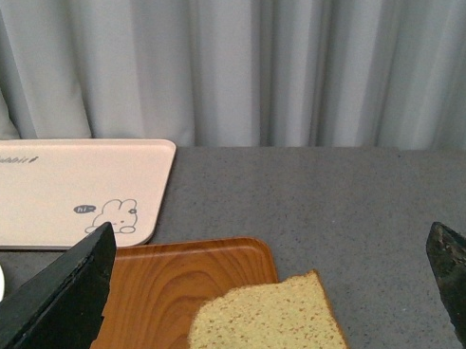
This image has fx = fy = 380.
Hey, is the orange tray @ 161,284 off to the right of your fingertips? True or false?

False.

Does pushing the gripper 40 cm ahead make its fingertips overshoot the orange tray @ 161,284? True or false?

True.

